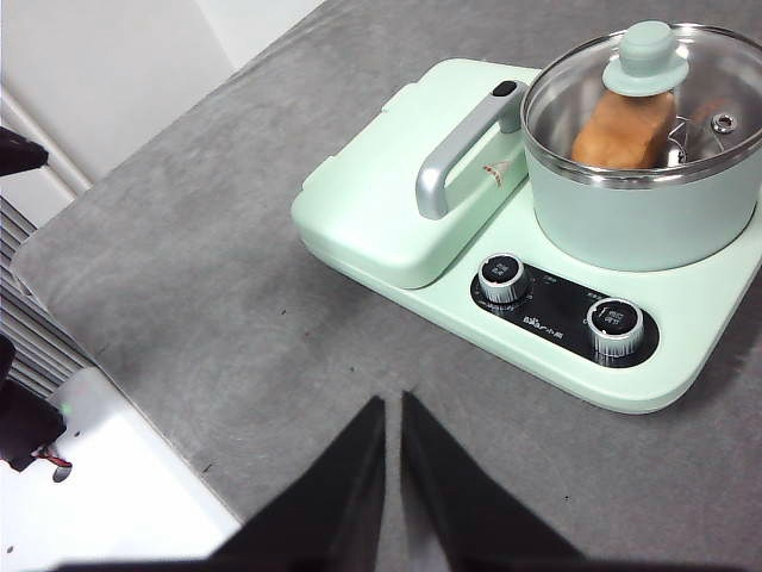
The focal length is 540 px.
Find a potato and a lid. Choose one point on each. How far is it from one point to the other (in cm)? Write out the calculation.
Potato: at (623, 129), depth ≈ 34.9 cm
Lid: at (649, 72), depth ≈ 32.6 cm
Difference across the image ≈ 2.8 cm
Depth difference = 34.9 − 32.6 = 2.3 cm
Total distance = √(difference across the image² + depth difference²) = √(2.8² + 2.3²) = 3.6 cm
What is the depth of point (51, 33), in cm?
122.5
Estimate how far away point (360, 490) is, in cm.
8.3
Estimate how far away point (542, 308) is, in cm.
38.0
